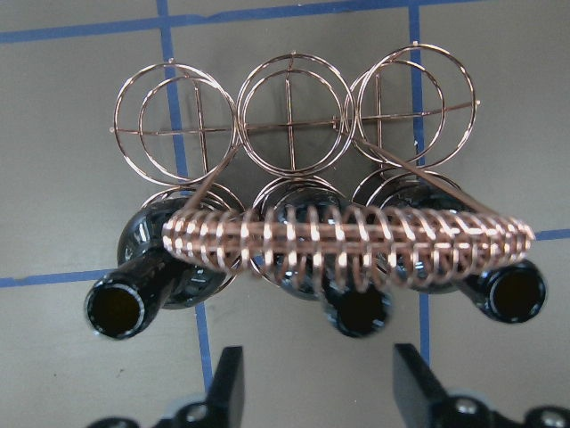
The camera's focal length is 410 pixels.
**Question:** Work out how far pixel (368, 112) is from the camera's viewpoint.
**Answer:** 40.5 centimeters

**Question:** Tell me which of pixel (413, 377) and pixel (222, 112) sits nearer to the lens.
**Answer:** Pixel (413, 377)

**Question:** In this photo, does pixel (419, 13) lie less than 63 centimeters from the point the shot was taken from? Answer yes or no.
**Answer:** Yes

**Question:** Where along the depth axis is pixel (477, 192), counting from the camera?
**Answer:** 42.1 centimeters

